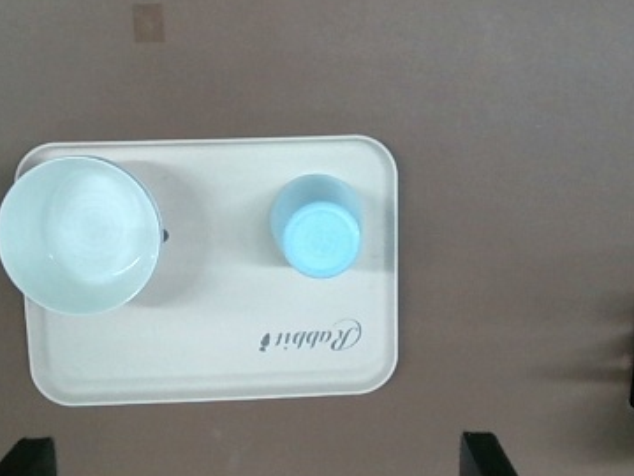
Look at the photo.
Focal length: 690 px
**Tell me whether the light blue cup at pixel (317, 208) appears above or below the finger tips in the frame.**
above

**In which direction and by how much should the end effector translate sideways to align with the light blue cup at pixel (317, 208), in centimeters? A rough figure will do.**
2 centimeters to the right

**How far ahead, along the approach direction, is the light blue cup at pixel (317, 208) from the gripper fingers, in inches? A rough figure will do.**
12 inches

